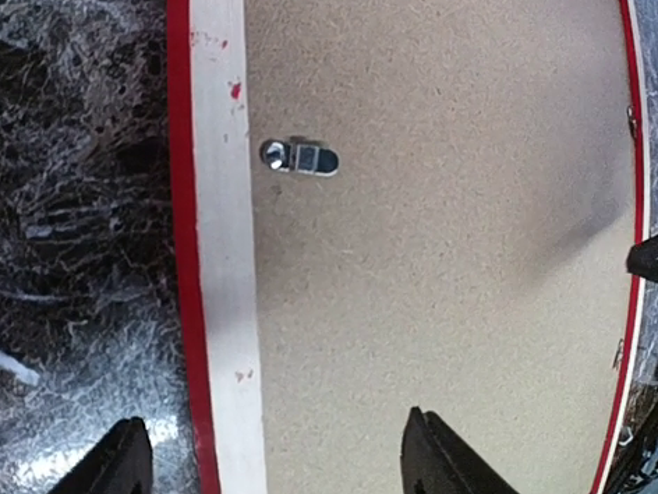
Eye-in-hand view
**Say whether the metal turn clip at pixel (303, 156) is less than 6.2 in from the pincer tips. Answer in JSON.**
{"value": true}

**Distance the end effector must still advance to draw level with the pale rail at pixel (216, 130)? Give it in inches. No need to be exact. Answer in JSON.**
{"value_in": 2}

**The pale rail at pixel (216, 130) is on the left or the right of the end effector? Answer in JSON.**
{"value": "left"}

